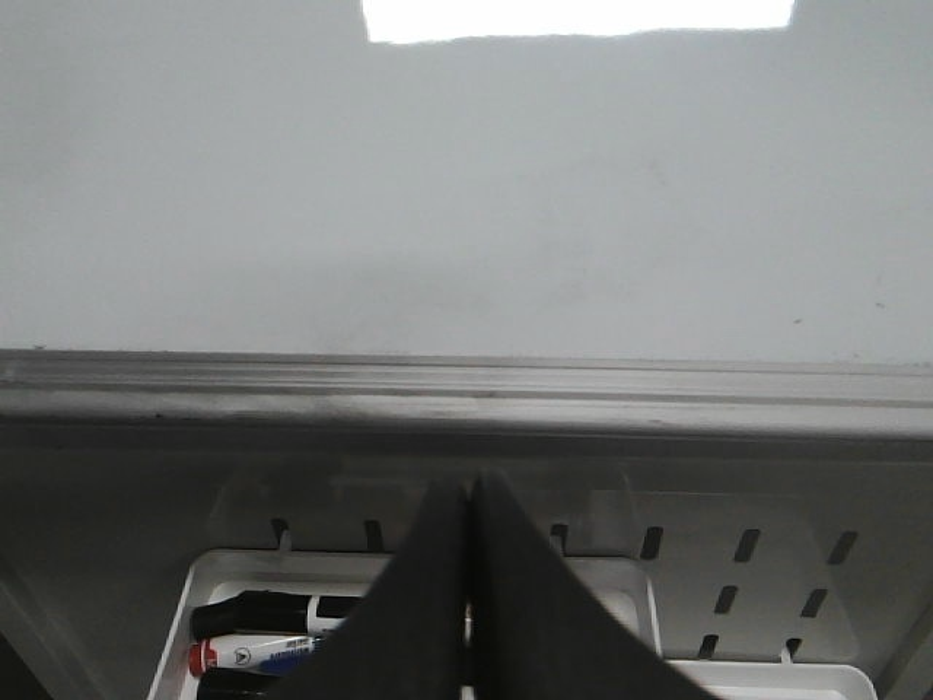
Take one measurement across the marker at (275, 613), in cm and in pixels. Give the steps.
Actual size ≈ 1.6 cm
Opposite edges: (275, 593), (276, 632)
Size in the image = √((276 − 275)² + (632 − 593)²) = 39 px
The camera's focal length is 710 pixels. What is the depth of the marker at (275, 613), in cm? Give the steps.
Distance = focal length × actual size / size in the image = 710 × 1.6 / 39 = 29.1 cm
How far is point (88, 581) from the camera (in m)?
0.339
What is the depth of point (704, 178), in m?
0.194
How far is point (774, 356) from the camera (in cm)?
18.9
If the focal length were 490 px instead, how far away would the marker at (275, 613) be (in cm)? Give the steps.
Distance = focal length × actual size / size in the image = 490 × 1.6 / 39 = 20.1 cm
